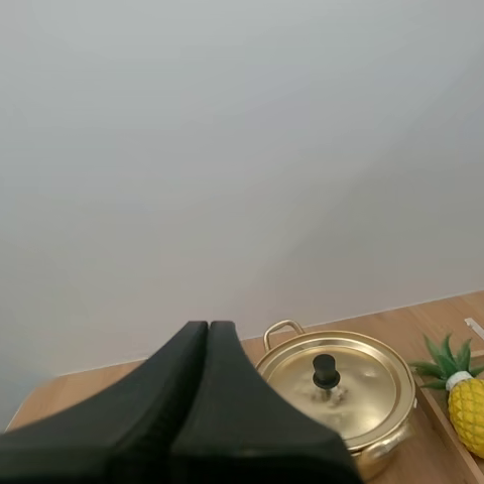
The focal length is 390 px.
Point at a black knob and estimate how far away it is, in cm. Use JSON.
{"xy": [327, 377], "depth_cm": 39.0}
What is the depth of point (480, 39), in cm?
46.8
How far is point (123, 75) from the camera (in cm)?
45.2
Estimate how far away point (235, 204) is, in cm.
52.8
